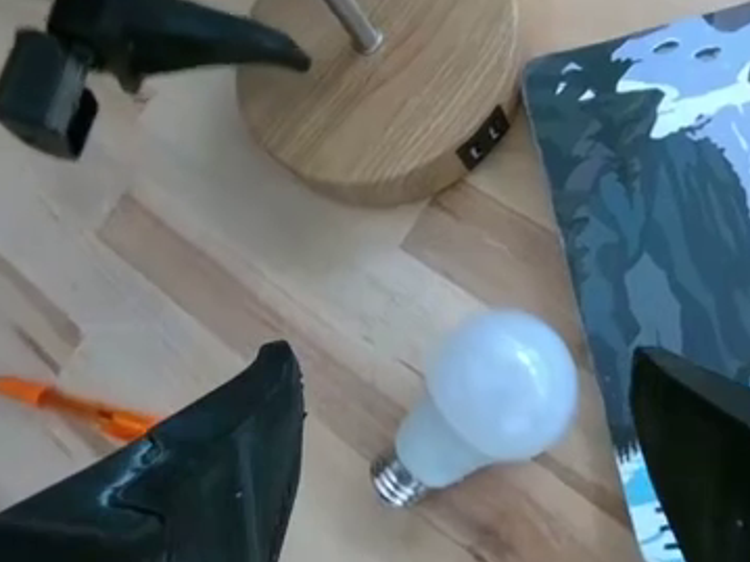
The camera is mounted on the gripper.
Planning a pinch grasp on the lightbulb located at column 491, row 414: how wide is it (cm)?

Approximately 4.5 cm.

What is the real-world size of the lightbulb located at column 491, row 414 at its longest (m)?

Approximately 0.070 m.

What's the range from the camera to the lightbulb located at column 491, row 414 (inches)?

Approximately 9.3 in.

